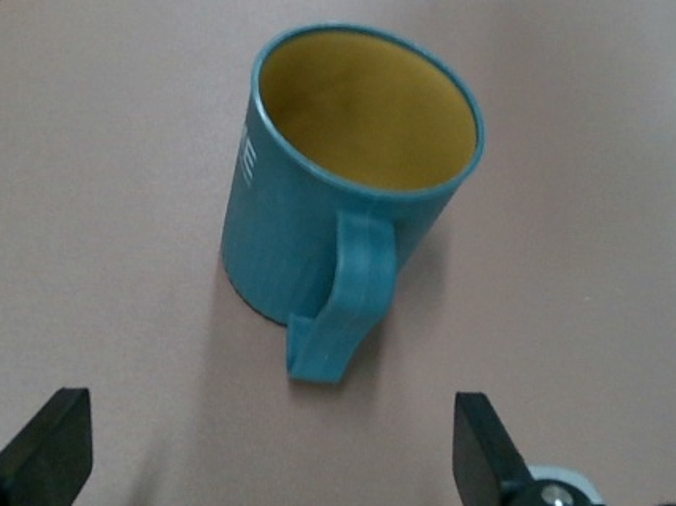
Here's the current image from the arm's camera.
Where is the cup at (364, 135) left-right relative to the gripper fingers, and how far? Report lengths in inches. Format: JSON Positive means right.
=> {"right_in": 1.2}
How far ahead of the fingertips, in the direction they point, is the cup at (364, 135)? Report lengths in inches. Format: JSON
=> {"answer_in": 3.7}
